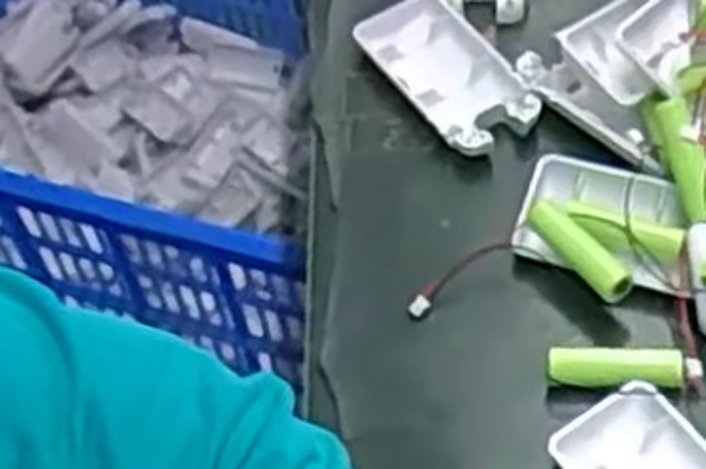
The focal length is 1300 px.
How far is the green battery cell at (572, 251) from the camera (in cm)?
50.2
